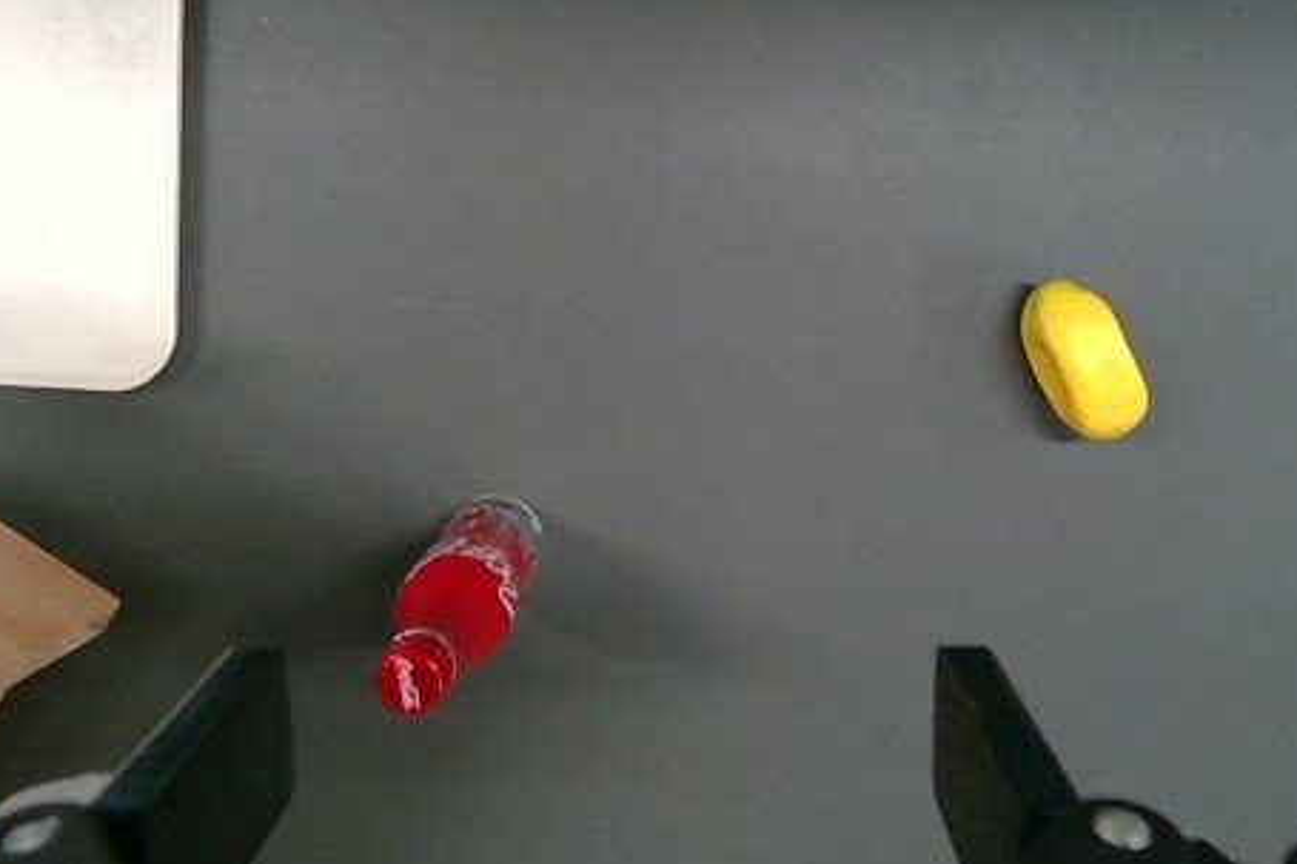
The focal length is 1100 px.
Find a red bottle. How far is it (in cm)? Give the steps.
Location: (457, 603)
Endpoints: (407, 582), (506, 631)
Size in the image = √((506 − 407)² + (631 − 582)²) = 110 px
True size ≈ 4.9 cm
Distance from the camera = focal length × true size / size in the image = 1100 × 4.9 / 110 = 49.0 cm
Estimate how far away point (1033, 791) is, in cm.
10.5
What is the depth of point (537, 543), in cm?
59.1
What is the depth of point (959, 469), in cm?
59.9
